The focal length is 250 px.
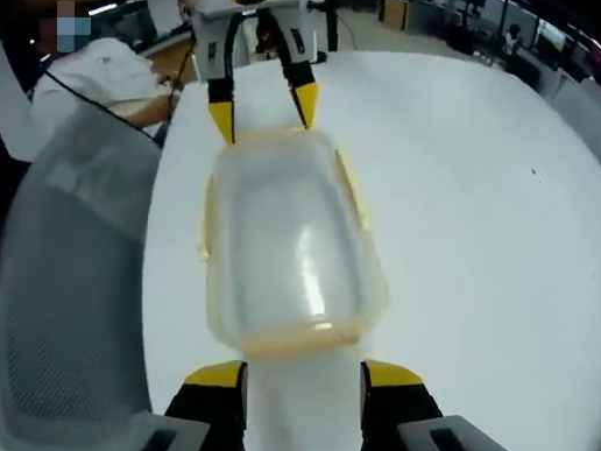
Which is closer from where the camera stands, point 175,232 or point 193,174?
point 175,232

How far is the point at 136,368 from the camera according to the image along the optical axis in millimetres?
190

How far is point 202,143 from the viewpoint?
0.340 m

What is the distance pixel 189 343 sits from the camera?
192mm

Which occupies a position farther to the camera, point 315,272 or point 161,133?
point 161,133

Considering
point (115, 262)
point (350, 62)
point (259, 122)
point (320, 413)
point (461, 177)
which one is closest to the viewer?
point (320, 413)

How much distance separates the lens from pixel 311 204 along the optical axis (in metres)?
0.212

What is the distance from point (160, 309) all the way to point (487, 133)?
549 millimetres

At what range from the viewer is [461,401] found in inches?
5.41

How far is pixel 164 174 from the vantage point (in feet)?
1.034

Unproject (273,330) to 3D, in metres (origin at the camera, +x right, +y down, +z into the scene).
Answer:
(-0.019, 0.073, 0.160)

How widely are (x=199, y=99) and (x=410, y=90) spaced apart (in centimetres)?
42.0

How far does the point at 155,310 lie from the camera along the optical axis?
0.692 ft

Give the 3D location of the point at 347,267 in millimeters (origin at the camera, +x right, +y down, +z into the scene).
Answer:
(36, 32, 183)

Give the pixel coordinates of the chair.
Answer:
(64, 262)

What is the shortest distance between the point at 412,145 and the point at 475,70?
23.70 inches

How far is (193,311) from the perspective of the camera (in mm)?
208

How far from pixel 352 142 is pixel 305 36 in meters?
0.165
